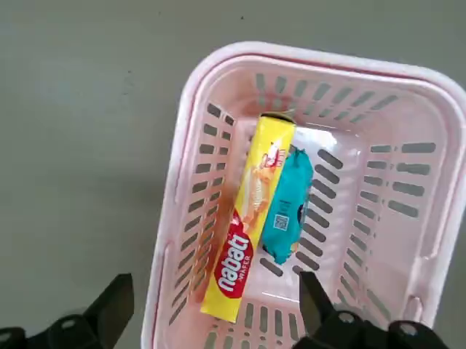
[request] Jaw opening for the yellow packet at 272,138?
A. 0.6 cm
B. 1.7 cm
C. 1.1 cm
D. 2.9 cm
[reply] D. 2.9 cm
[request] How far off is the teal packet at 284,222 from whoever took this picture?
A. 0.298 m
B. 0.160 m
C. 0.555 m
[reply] A. 0.298 m
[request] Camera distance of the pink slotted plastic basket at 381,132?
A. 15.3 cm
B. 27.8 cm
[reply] B. 27.8 cm
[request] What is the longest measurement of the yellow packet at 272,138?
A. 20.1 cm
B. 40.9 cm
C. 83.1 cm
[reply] A. 20.1 cm
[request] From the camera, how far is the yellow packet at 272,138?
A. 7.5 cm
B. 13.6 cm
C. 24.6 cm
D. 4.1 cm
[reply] C. 24.6 cm
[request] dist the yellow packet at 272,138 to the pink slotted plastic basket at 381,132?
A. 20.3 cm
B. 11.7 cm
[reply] B. 11.7 cm
